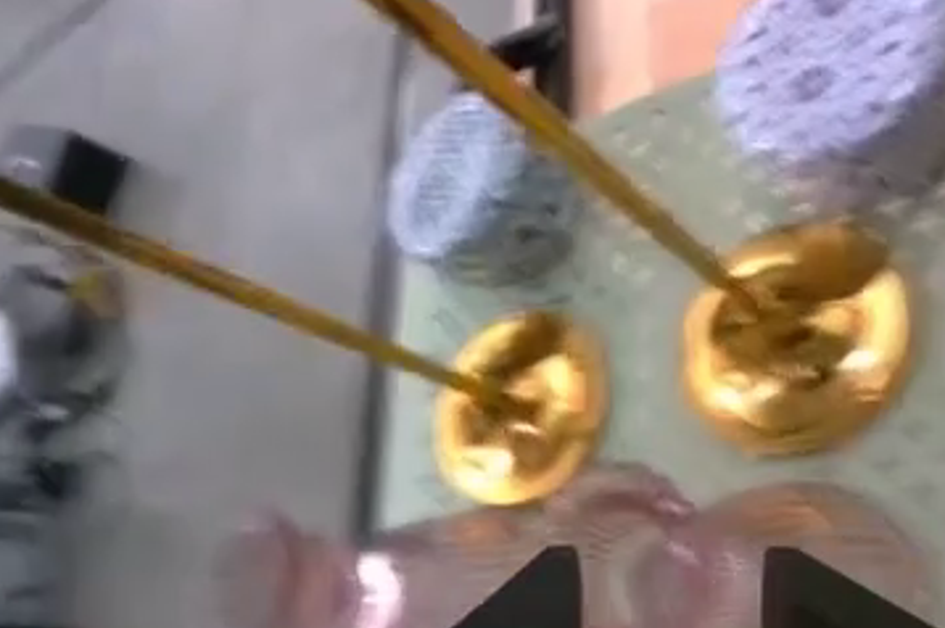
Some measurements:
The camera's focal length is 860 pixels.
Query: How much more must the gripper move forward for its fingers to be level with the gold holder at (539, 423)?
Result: Around 15.8 cm.
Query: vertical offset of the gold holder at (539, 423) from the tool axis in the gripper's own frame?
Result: Down by 3.4 cm.
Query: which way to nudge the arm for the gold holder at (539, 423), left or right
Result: Left.
